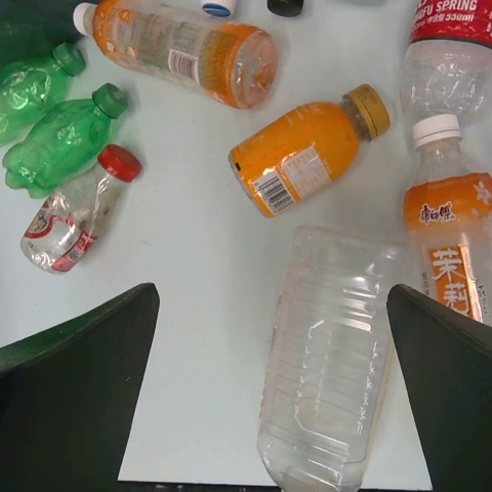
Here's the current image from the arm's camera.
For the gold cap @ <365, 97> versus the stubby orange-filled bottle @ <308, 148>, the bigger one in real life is the stubby orange-filled bottle.
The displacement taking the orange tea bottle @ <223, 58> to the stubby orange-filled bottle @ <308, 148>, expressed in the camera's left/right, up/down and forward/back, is 62 millimetres right, 75 millimetres down and 24 millimetres back.
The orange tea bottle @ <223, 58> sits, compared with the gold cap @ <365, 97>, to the left in the photo.
